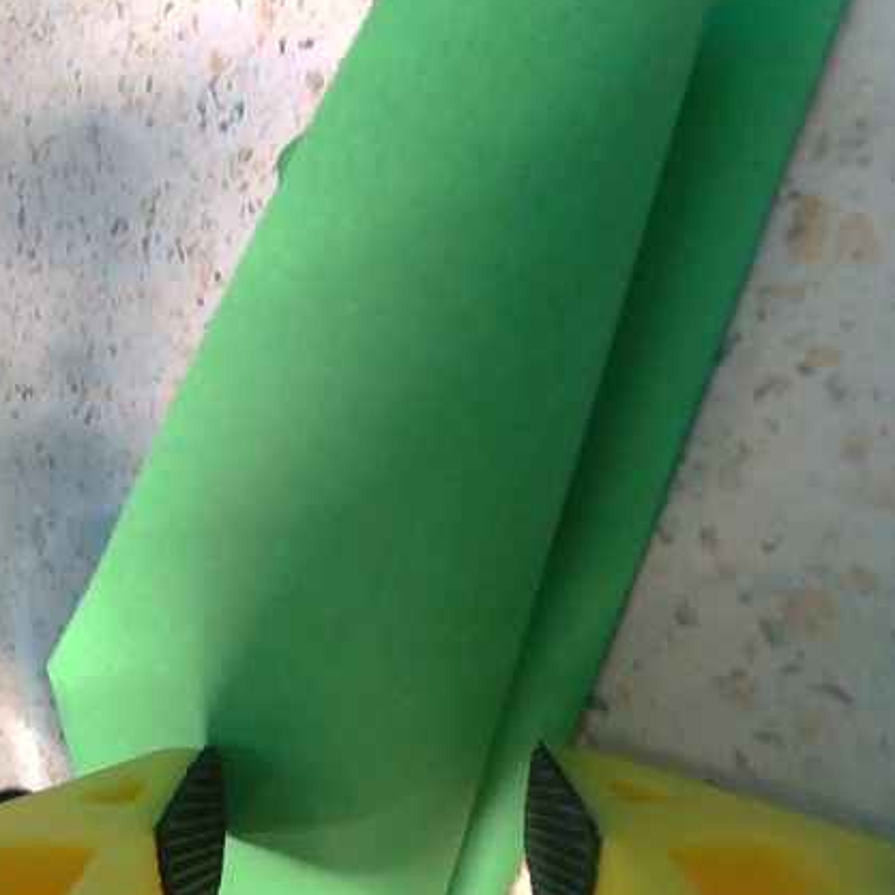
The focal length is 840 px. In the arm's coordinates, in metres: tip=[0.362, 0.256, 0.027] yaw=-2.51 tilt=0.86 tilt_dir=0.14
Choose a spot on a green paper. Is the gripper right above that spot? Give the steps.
Green paper: at (445, 447)
Going straight down, the gripper lands at: (376, 789)
Gap right in the image: about 0.011 m
Gap up in the image: about 0.039 m
Image right, in the arm's axes = (cos(yaw), sin(yaw)) = (cos(-2.51), sin(-2.51)) = (-0.807, -0.590)
Image up, in the arm's axes = (-sin(yaw), cos(yaw)) = (0.590, -0.807)
Move = gap right * image right + gap up * image up = 0.011 * (-0.807, -0.590) + 0.039 * (0.590, -0.807) = (0.014, -0.038) m
Goal = tip + move = (0.362, 0.256) + (0.014, -0.038) = (0.376, 0.218) m
Length of the move = sqrt(0.014^2 + (-0.038)^2) = 0.040 m
Lined up (within 0.02 m)? 0.040 >= 0.02, so no
